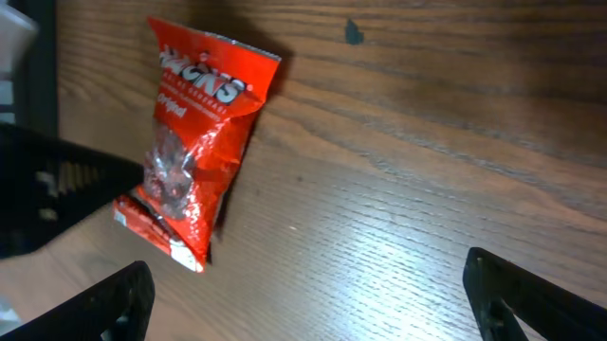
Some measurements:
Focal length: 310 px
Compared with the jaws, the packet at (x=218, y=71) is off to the left.
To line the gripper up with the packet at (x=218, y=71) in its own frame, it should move 5.5 cm to the left and 4.6 cm up.
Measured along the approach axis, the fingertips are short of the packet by 13.9 cm.
